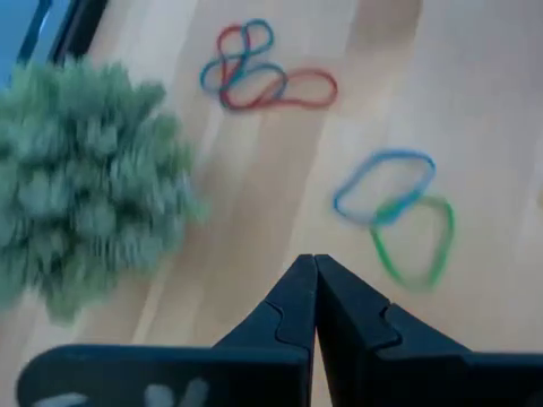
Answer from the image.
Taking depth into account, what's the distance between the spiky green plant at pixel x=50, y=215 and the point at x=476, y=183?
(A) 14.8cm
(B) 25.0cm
B
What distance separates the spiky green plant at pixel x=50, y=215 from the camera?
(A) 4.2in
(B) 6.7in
B
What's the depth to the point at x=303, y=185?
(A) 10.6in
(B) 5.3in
A
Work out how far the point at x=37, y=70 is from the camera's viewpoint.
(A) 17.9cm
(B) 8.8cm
A
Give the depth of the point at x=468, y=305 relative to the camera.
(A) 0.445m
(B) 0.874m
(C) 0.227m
C
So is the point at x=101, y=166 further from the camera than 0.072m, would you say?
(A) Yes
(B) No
A
